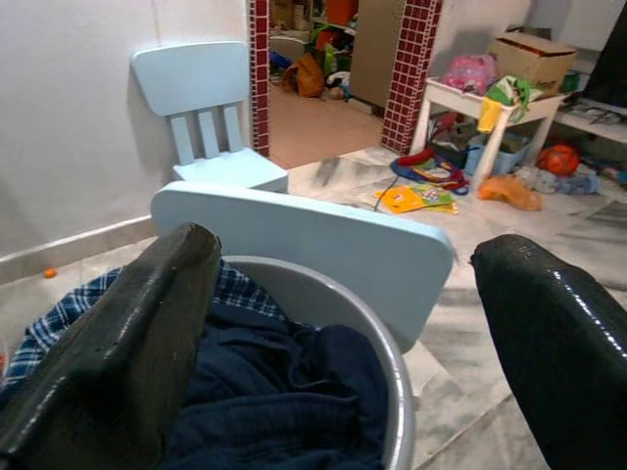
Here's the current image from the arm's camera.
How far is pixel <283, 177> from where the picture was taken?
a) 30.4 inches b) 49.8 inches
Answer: b) 49.8 inches
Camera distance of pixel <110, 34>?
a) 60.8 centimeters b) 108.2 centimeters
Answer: b) 108.2 centimeters
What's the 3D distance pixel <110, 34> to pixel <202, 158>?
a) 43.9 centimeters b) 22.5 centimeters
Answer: a) 43.9 centimeters
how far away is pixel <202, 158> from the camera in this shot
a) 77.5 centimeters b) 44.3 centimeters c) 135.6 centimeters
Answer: c) 135.6 centimeters
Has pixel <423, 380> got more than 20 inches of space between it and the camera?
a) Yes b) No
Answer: a) Yes
